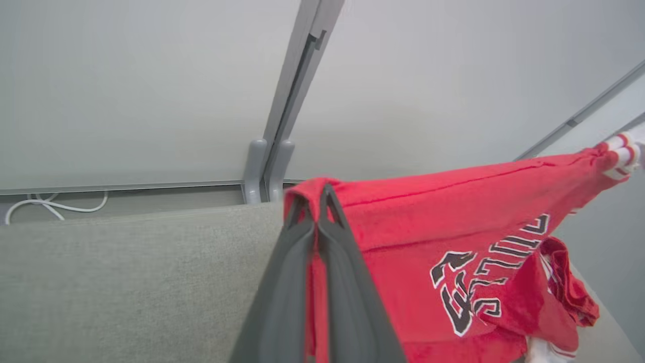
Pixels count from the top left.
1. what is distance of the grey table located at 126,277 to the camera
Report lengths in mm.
Approximately 231 millimetres.
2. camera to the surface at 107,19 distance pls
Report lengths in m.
About 0.344 metres.
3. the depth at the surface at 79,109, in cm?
Around 43.2 centimetres.
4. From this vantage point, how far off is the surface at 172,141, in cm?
I'd estimate 53.5 centimetres.
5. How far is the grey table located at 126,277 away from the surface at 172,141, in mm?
374 millimetres or so.
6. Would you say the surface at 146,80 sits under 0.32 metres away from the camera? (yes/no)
No
